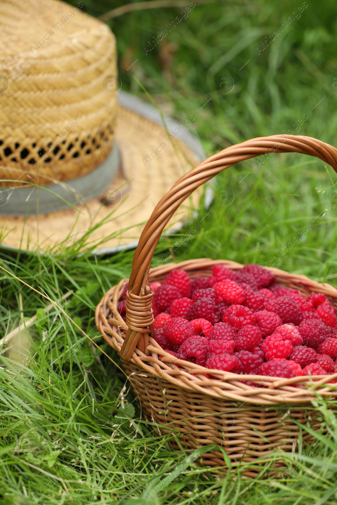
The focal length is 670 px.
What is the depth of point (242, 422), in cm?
44.1
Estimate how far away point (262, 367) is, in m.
0.453
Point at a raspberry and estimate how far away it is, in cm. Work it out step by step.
Pixel: (223, 362)
Edge pixels: (206, 361), (240, 363)
Size in the image = sqrt((240 - 206)**2 + (363 - 361)**2) = 34 px
Actual size ~ 2.3 cm
Depth = focal length * actual size / size in the image = 670 * 2.3 / 34 = 45.3 cm
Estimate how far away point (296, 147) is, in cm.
46.7
